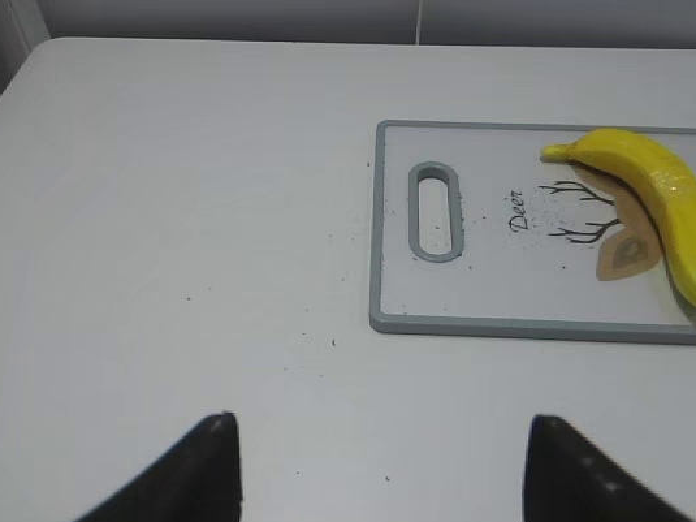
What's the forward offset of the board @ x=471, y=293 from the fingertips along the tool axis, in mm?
311 millimeters.
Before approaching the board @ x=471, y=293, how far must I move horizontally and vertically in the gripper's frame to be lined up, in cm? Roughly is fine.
7 centimeters right; 8 centimeters down.
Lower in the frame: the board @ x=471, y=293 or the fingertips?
The fingertips.
